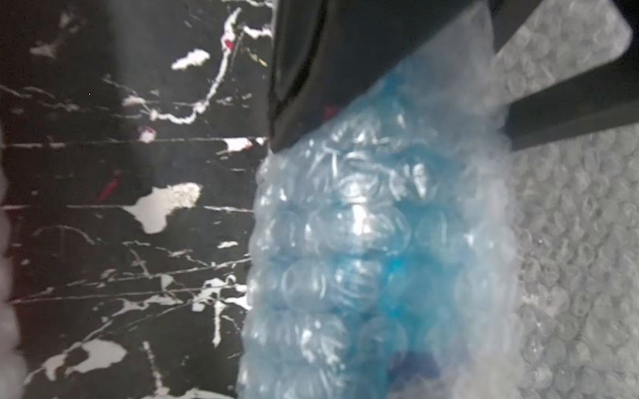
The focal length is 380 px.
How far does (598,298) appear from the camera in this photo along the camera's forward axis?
151 millimetres

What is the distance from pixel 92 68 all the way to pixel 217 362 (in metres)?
0.083

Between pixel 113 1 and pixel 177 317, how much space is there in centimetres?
8.4

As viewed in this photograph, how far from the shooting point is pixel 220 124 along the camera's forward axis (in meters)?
0.119

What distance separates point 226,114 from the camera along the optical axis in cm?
12.0

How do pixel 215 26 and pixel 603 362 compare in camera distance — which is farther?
pixel 603 362

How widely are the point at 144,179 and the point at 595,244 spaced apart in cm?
17.5

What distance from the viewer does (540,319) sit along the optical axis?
0.142 metres

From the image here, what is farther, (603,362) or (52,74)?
(603,362)

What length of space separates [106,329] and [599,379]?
0.186m

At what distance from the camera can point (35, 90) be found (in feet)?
0.355

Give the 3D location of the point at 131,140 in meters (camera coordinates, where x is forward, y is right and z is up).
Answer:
(0.112, -0.052, 0.014)

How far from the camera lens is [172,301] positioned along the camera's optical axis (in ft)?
0.356

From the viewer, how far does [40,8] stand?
0.112m

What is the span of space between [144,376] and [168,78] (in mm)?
79

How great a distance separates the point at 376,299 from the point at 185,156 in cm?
7.1

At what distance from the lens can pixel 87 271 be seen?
105 mm

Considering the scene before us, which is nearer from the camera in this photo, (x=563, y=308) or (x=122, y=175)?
(x=122, y=175)

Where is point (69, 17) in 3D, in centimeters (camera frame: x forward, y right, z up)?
(11.3, -6.6, 4.4)

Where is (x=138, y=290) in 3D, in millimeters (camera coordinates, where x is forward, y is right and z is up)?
(107, -50, -24)

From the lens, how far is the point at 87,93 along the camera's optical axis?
111mm
